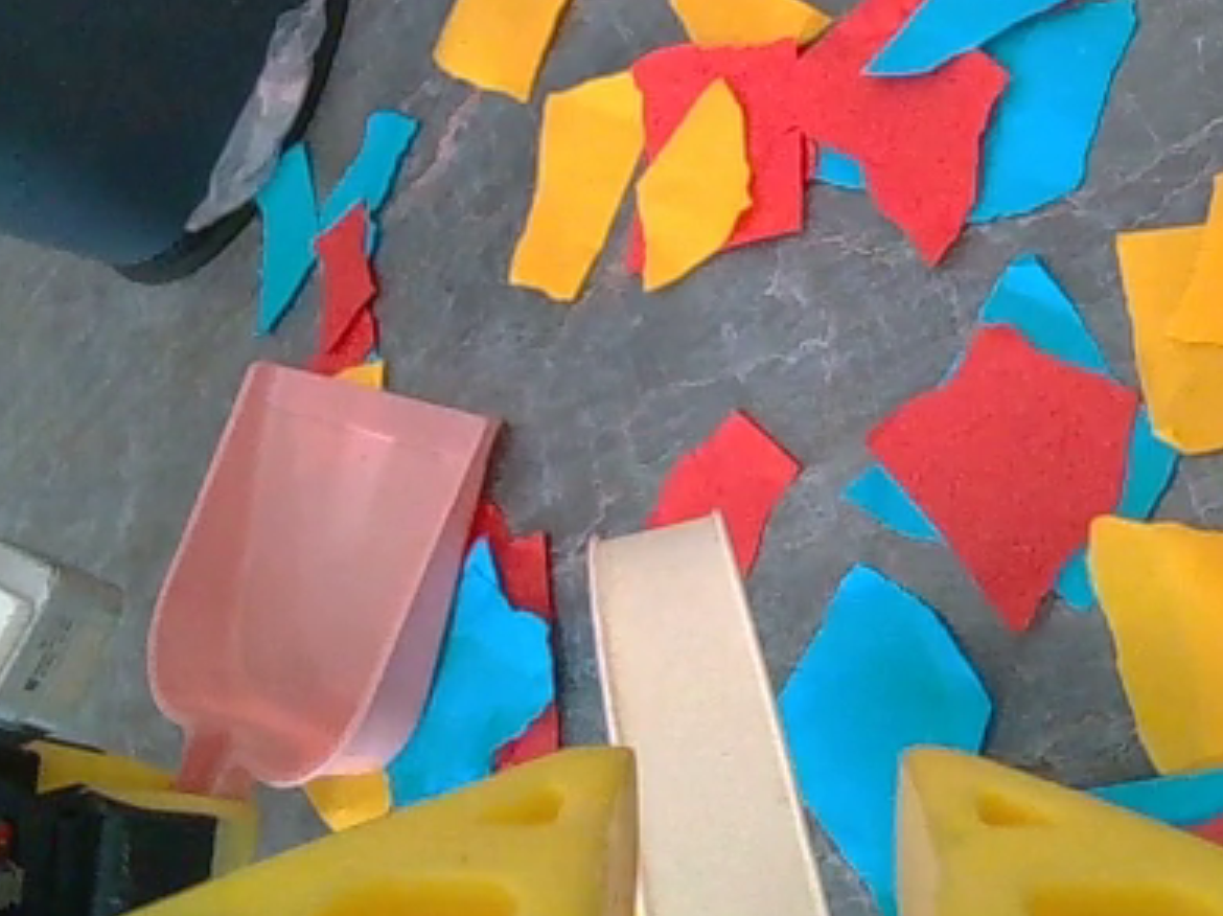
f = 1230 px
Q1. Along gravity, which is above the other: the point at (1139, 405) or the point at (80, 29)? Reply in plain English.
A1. Of the point at (1139, 405) and the point at (80, 29), the point at (80, 29) is higher.

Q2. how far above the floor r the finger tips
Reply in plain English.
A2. The tool tip's height over the floor is 173 millimeters.

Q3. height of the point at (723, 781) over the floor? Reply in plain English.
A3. The point at (723, 781) is 122 millimeters above the floor.

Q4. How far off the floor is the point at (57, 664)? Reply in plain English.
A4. The point at (57, 664) is 101 millimeters above the floor.

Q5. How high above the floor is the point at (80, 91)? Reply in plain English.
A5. The point at (80, 91) is 82 millimeters above the floor.

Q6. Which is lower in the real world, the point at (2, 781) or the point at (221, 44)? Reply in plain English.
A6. The one that's lower is the point at (221, 44).

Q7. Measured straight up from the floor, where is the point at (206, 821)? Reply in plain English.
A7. The point at (206, 821) is 49 millimeters above the floor.

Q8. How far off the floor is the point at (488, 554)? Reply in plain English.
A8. The point at (488, 554) is 0 millimeters above the floor.

